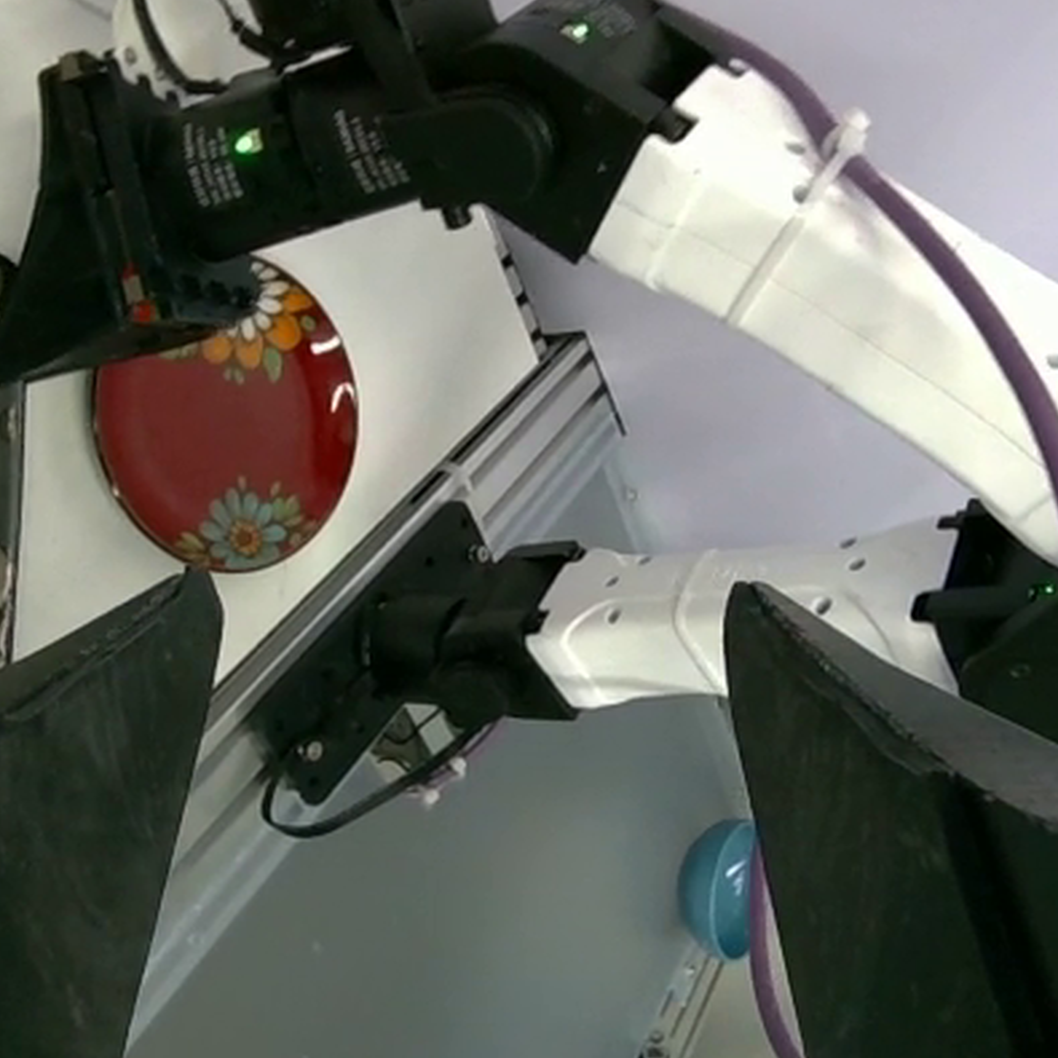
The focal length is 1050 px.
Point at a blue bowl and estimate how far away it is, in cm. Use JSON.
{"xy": [719, 861], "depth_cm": 88.5}
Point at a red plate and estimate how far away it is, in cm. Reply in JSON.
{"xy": [226, 432], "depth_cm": 52.9}
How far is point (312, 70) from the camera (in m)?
0.35
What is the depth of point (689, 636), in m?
0.45
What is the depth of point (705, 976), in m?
0.92
